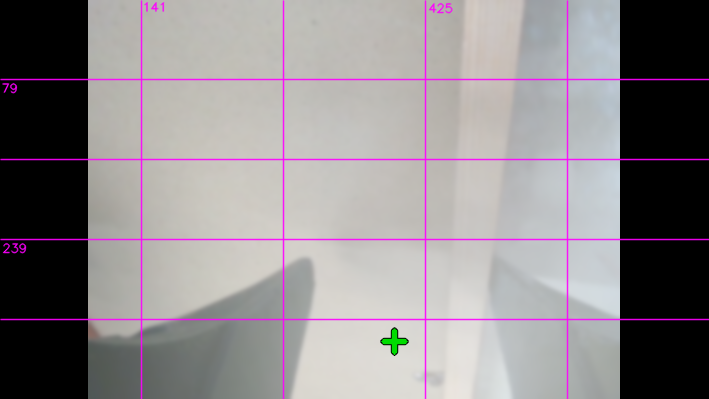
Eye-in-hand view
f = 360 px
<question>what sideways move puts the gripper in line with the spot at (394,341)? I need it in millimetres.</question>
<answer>3 millimetres to the left</answer>
